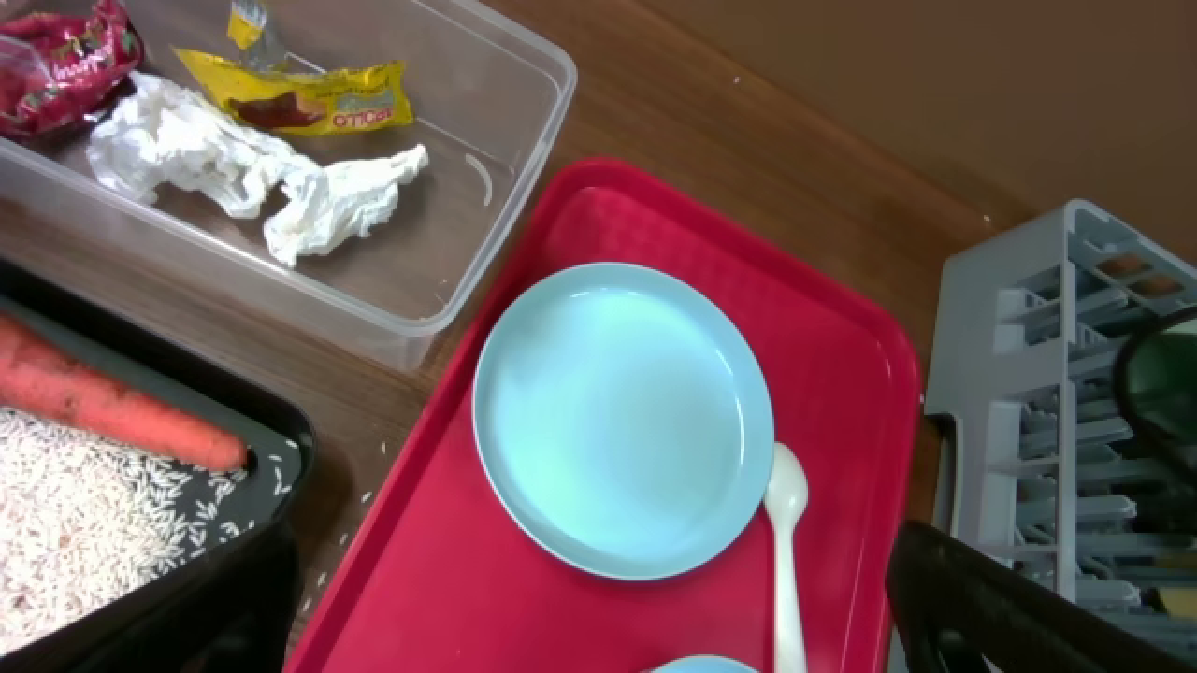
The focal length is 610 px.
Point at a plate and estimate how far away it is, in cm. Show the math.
Location: (625, 412)
Opposite edges: (623, 264), (623, 578)
Apparent size = 578 - 264 = 314 px
Physical size ≈ 18.7 cm
Distance from the camera = focal length · physical size / apparent size = 610 · 18.7 / 314 = 36.3 cm
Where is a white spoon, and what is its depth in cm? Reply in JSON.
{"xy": [788, 494], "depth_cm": 37.5}
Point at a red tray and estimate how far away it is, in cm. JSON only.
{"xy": [451, 599], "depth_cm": 30.5}
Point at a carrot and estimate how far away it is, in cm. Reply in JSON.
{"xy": [51, 386], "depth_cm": 26.0}
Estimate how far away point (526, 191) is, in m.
0.294
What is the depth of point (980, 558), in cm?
7.8
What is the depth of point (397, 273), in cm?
35.7
